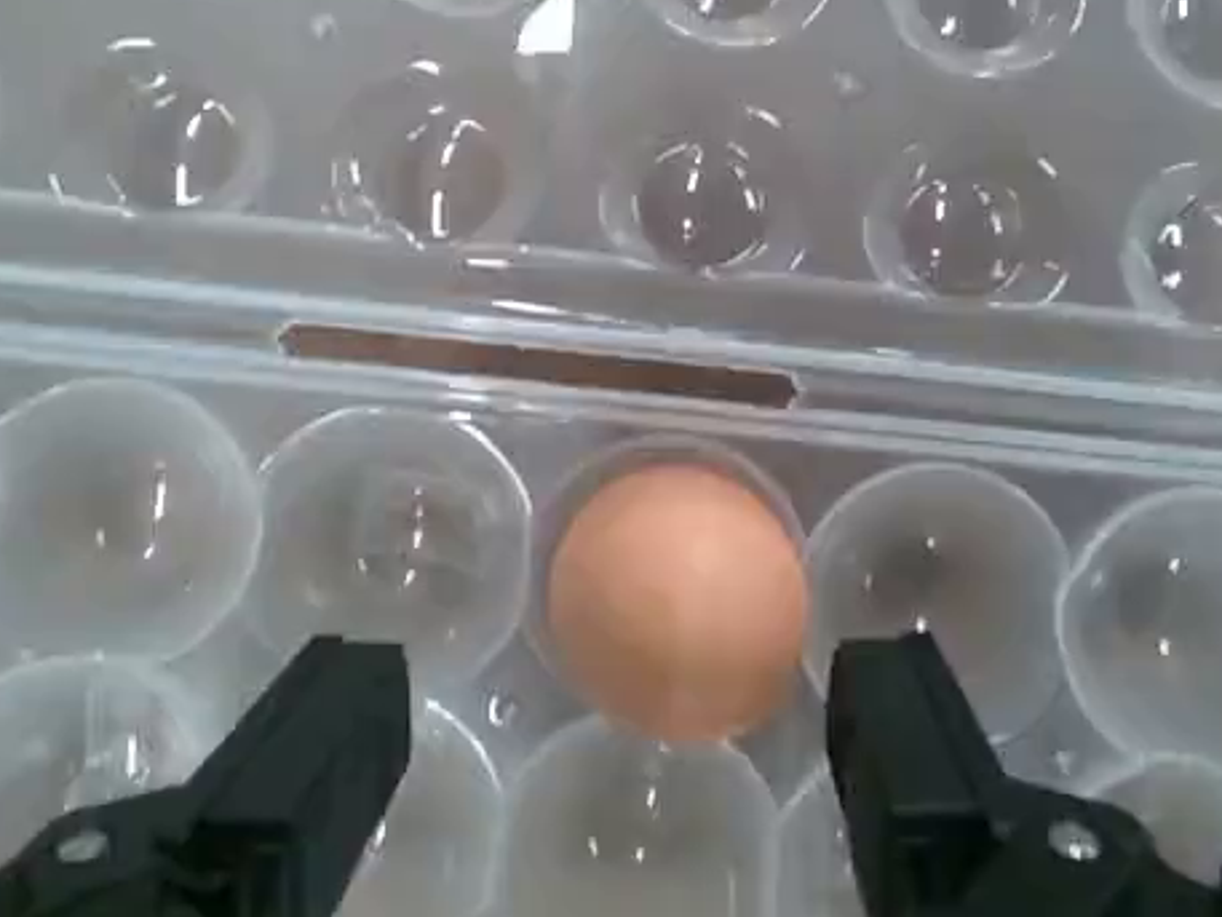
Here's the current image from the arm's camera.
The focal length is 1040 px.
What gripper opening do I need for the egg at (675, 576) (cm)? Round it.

4 cm

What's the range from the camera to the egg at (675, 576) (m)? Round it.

0.16 m

